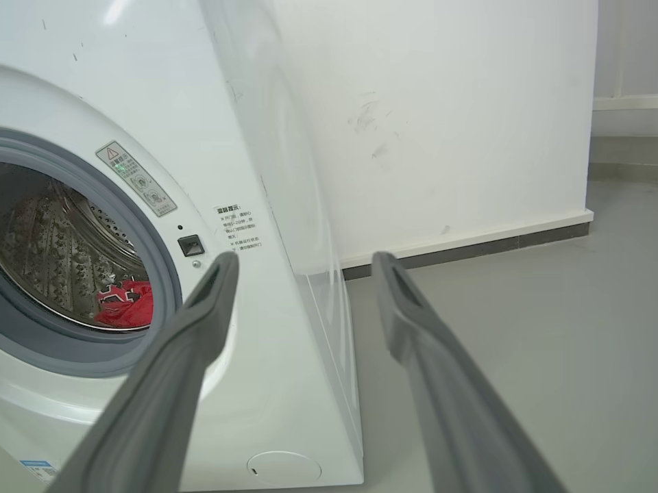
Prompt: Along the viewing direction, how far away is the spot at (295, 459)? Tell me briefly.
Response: It's 50.2 cm away.

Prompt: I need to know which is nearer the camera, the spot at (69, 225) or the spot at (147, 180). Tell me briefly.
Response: It's the spot at (147, 180).

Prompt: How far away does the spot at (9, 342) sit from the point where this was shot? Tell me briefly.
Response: Looks like 42.5 cm.

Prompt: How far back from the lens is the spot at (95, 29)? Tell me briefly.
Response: It's 23.2 cm away.

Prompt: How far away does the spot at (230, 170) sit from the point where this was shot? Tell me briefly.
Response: About 28.5 cm.

